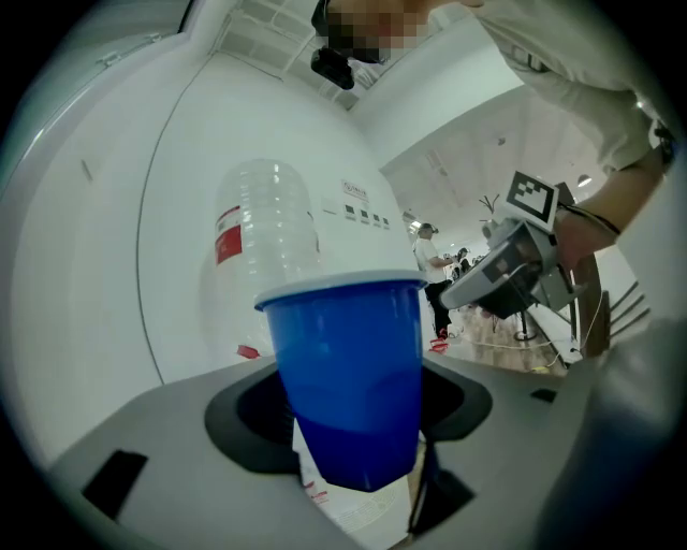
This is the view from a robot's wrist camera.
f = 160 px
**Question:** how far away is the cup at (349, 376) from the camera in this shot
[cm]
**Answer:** 6.3 cm.

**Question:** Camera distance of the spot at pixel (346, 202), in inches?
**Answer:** 39.3 in.

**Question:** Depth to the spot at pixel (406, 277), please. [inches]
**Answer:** 2.7 in.

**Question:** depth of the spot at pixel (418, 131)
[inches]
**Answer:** 44.8 in.

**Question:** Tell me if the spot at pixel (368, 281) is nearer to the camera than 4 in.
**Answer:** Yes.

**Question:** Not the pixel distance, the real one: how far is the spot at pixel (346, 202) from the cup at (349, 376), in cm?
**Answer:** 106.6 cm.

